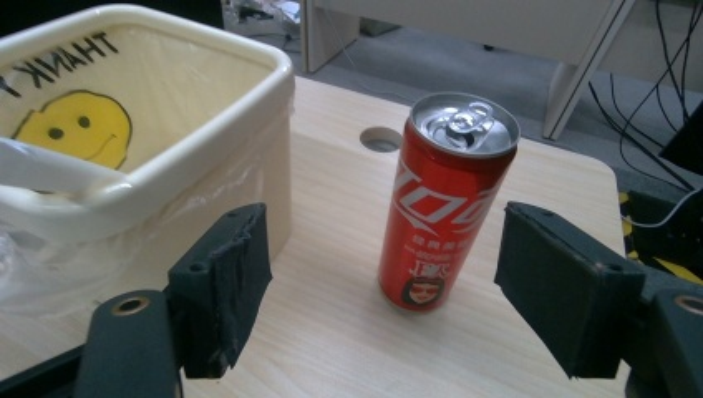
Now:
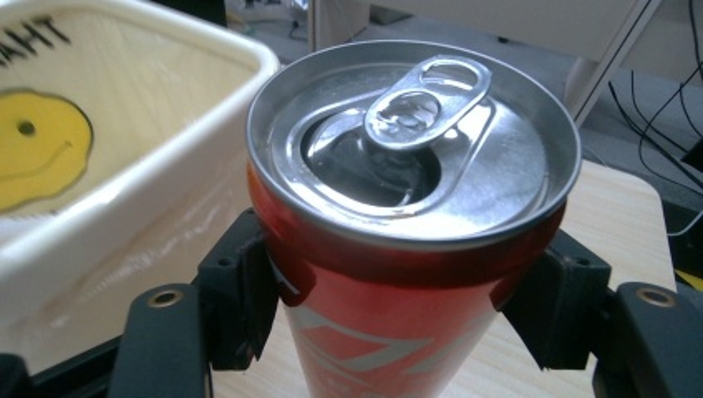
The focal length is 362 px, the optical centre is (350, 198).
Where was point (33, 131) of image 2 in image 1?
[89, 124]
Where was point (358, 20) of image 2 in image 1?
[349, 33]
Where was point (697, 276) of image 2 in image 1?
[675, 262]
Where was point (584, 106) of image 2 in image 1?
[566, 109]
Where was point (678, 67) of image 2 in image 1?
[651, 68]
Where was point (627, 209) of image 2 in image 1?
[587, 185]
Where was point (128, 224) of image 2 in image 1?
[195, 170]
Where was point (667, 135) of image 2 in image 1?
[646, 133]
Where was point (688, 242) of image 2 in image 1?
[668, 233]
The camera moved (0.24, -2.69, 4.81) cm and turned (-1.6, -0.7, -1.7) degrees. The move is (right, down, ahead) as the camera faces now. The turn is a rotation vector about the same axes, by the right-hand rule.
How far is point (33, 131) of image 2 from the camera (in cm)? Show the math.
Same point in image 1: (89, 124)
Lens distortion: small
Corrected for the turn = (89, 124) rotated by (1.6, 0.7, 1.7) degrees = (96, 106)
Shift in x = 96 - 33 = 63 px
Pixels from centre = 96 - 350 = -254 px
Depth = (focal length * move right - pixels from centre * move ahead) / shift = (362 * 0.24 - (-254) * 4.81) / 63 = (86.88 - (-1221.74)) / 63 = 1308.62 / 63 = 20.8 cm
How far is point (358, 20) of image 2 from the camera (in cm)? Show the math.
Same point in image 1: (349, 33)
Lens distortion: small
Corrected for the turn = (349, 33) rotated by (1.6, 0.7, 1.7) degrees = (359, 21)
Shift in x = 359 - 358 = 1 px, too small to triangulate
Depth ~ 196.4 cm
